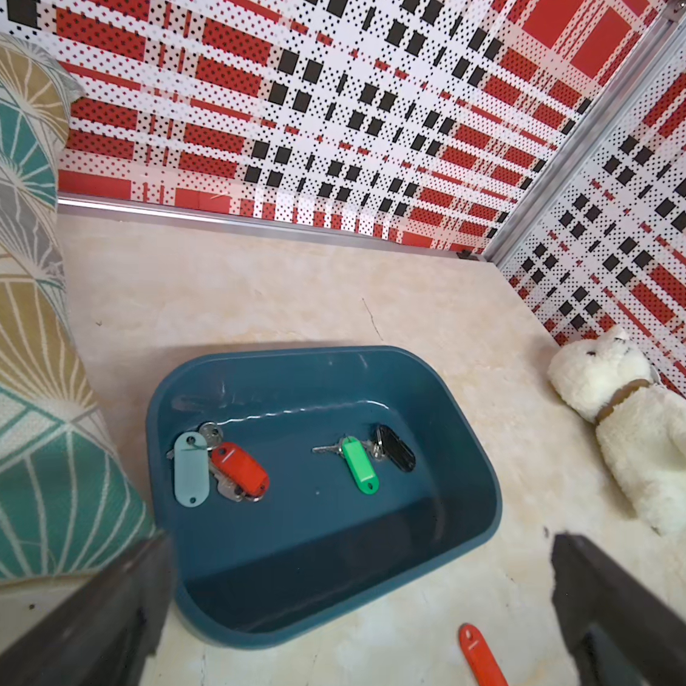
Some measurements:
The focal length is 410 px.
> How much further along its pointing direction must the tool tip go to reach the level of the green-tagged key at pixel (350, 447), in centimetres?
~21.2 cm
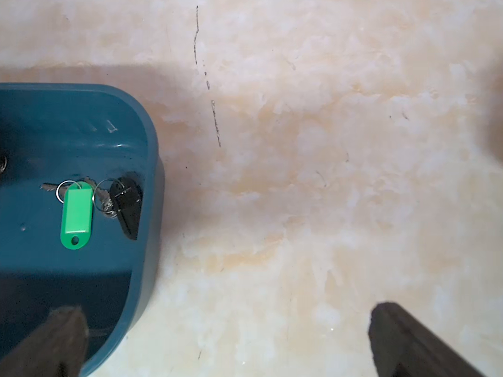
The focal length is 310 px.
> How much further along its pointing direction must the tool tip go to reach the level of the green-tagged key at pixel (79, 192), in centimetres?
~14.4 cm
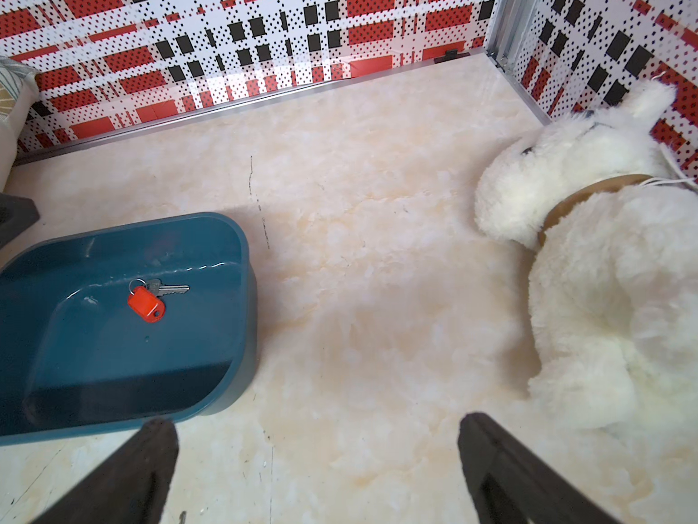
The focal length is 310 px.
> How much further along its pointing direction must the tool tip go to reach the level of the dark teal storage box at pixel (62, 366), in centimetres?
~16.4 cm
